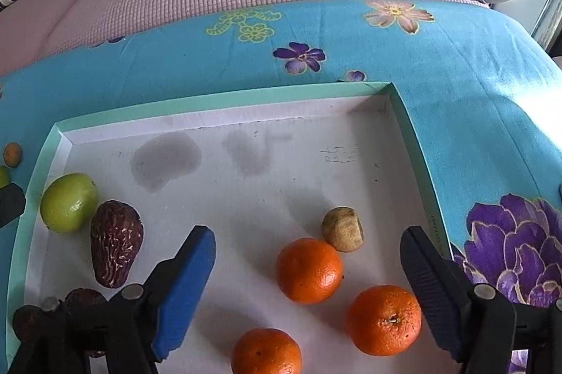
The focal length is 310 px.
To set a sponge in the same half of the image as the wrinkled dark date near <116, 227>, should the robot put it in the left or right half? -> left
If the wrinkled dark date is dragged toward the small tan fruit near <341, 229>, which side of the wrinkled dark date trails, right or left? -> left
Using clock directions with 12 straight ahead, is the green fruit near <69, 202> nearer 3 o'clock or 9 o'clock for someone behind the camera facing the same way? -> 9 o'clock
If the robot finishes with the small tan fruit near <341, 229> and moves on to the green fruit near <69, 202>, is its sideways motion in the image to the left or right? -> left
